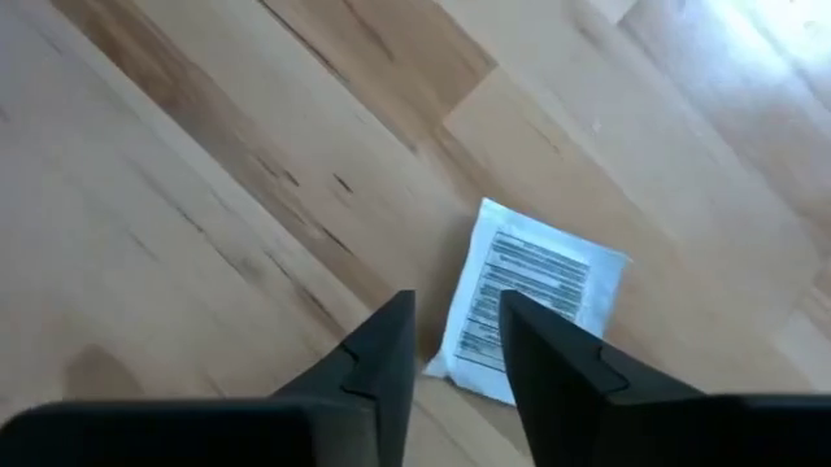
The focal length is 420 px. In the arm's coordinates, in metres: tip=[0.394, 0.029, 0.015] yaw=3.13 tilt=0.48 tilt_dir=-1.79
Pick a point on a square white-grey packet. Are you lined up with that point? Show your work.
Square white-grey packet: at (529, 258)
Where the gripper would land: (449, 300)
Error right in the image ≈ 0.025 m
Error up in the image ≈ 0.013 m
Image right, in the arm's axes = (cos(yaw), sin(yaw)) = (cos(3.13), sin(3.13)) = (-1.000, 0.012)
Image up, in the arm's axes = (-sin(yaw), cos(yaw)) = (-0.012, -1.000)
Move = error right × image right + error up × image up = 0.025 × (-1.000, 0.012) + 0.013 × (-0.012, -1.000) = (-0.025, -0.013) m
New position = tip + move = (0.394, 0.029) + (-0.025, -0.013) = (0.369, 0.016) m
Distance to move = √((-0.025)² + (-0.013)²) = 0.028 m
Lined up (within 0.02 m)? 0.028 ≥ 0.02, so no
